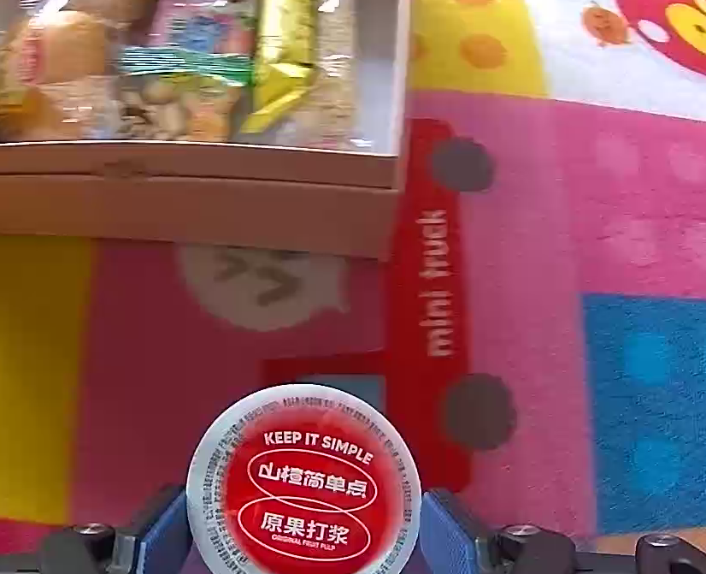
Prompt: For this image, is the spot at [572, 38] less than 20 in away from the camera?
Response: Yes.

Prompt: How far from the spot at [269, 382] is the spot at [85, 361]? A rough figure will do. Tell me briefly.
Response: About 3 in.

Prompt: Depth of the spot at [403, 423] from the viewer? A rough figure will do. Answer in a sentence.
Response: I'd estimate 9 in.

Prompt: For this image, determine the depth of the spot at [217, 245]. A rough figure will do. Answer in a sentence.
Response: Its depth is about 9 in.

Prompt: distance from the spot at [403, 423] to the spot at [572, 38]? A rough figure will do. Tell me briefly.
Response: Roughly 8 in.

